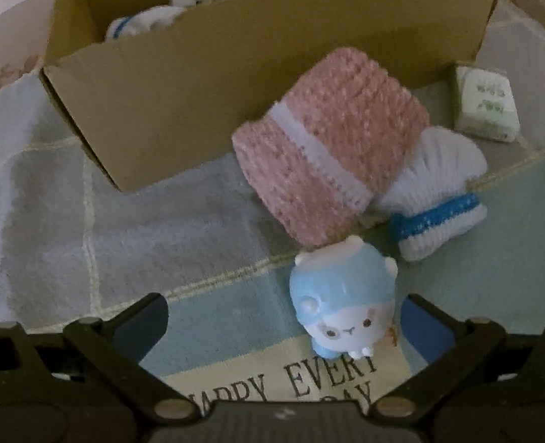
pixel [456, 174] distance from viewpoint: 7.0 in
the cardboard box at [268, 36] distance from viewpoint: 6.7 in
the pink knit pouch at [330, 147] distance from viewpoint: 6.1 in
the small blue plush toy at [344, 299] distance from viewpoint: 5.7 in
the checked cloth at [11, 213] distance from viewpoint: 8.9 in
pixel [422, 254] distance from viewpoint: 7.0 in
